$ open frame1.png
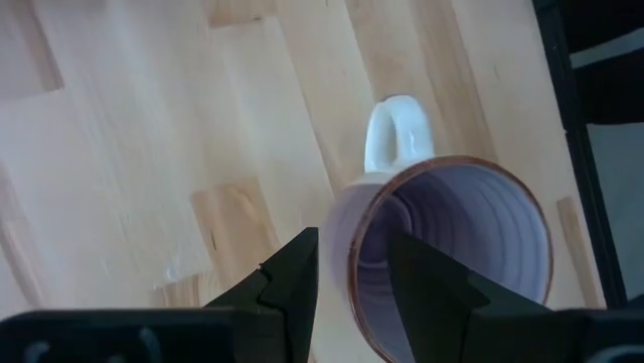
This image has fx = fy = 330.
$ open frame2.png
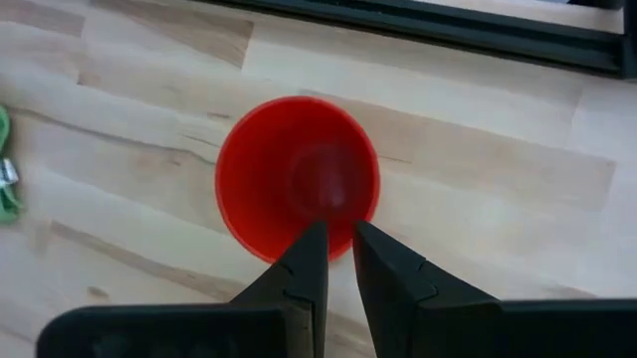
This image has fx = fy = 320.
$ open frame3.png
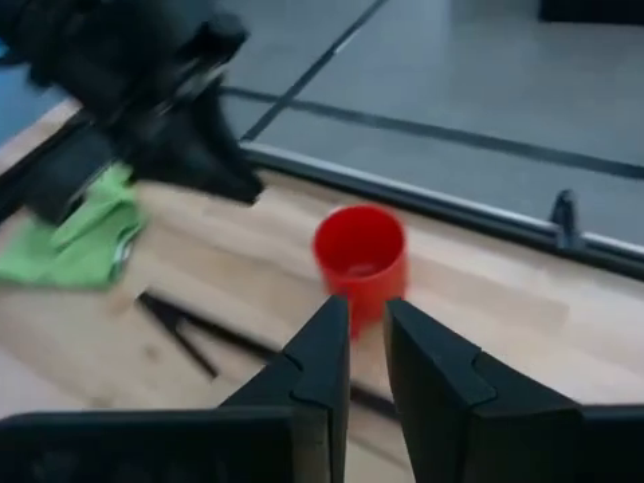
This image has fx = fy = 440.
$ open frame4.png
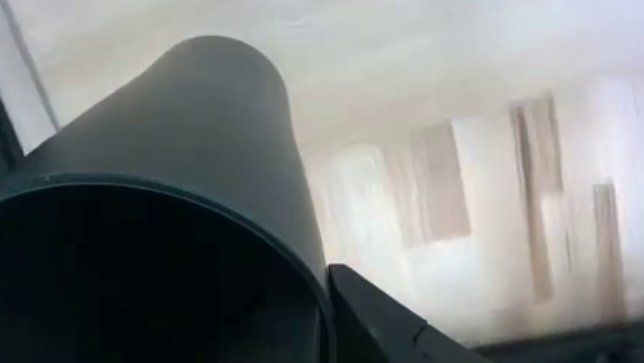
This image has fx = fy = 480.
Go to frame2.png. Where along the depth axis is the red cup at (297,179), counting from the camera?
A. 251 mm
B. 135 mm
A
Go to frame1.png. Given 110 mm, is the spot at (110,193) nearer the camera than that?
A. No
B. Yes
A
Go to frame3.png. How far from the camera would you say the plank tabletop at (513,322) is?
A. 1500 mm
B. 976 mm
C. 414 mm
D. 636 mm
C
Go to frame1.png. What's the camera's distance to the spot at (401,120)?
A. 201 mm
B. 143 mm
B
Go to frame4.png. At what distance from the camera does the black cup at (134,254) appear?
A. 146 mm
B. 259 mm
A
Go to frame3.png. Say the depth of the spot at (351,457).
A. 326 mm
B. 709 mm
A
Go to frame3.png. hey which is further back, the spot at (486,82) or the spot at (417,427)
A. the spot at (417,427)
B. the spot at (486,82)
B
